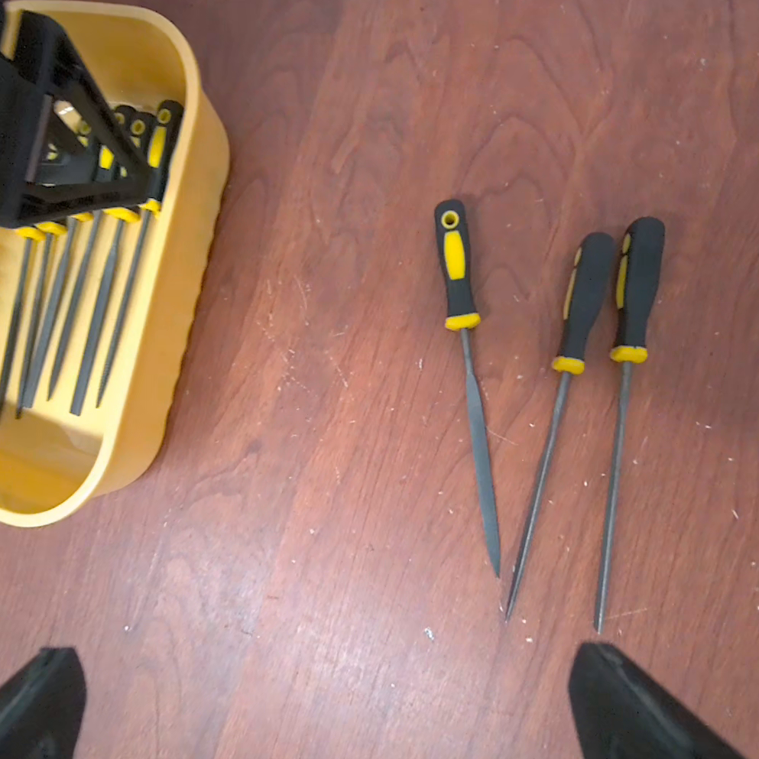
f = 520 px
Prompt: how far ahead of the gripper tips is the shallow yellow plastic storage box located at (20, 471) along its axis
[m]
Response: 0.183

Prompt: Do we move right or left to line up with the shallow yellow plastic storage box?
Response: left

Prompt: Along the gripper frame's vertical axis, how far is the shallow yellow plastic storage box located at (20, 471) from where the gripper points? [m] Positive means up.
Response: -0.087

